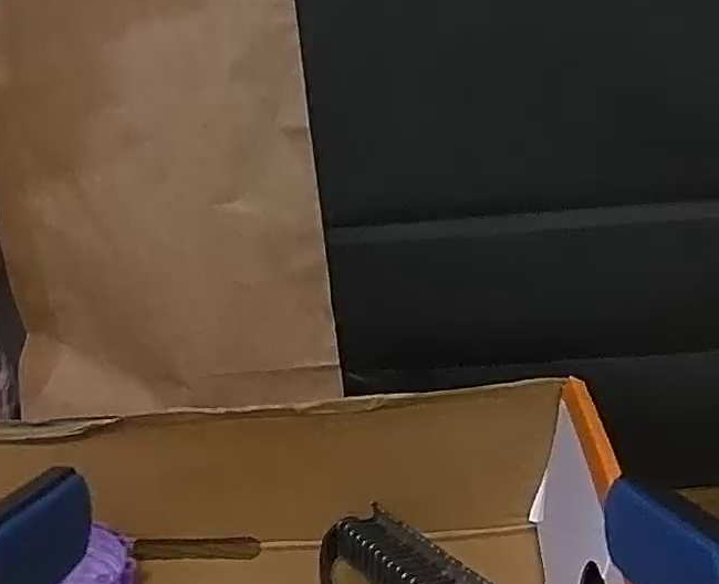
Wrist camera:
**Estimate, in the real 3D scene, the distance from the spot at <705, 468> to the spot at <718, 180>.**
Somewhere around 12.8 cm.

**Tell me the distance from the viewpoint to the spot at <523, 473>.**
32.2 cm, roughly.

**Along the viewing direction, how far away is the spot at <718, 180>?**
Maybe 30.2 cm.

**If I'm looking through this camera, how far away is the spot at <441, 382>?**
Approximately 35.1 cm.

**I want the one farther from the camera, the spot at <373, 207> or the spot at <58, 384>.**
The spot at <58, 384> lies farther out.

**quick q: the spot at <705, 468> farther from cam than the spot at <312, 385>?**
nope

